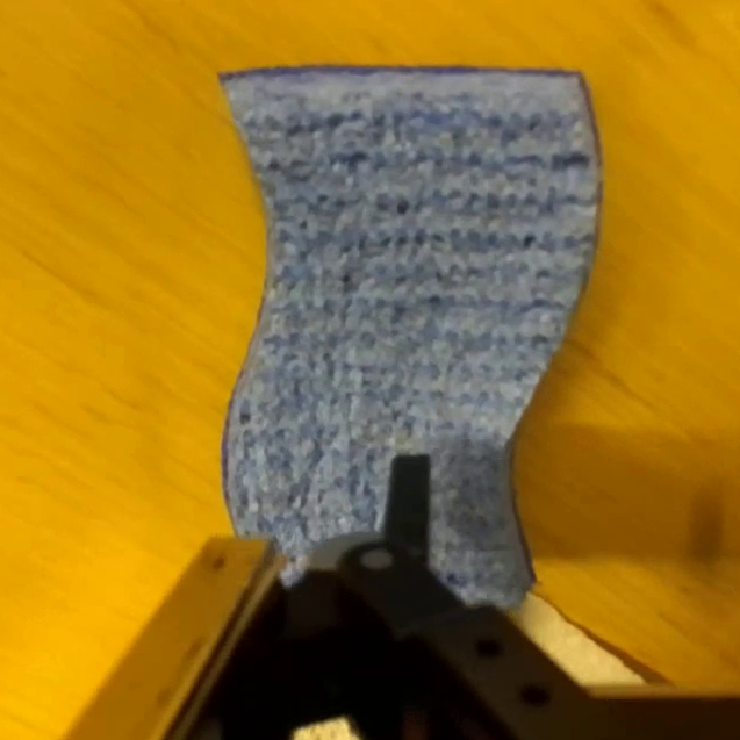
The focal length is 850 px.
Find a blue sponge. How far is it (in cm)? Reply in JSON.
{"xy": [425, 165], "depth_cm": 15.2}
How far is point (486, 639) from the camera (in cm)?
9.7
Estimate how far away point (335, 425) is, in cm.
17.3
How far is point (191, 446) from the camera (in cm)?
20.1
